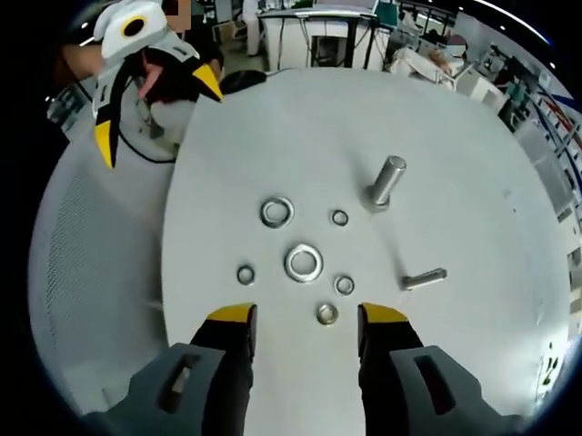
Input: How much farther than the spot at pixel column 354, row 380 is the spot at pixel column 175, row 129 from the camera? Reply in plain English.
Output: Something like 593 mm.
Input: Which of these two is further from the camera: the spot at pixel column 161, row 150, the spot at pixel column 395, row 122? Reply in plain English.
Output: I'd go with the spot at pixel column 395, row 122.
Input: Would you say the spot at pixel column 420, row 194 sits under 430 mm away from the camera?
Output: Yes.
